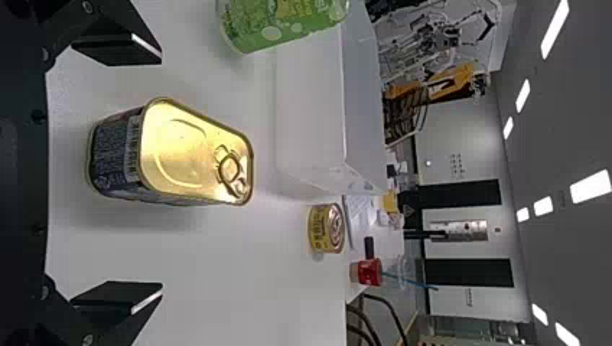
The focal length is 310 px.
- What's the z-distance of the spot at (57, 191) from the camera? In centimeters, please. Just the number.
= 15.7
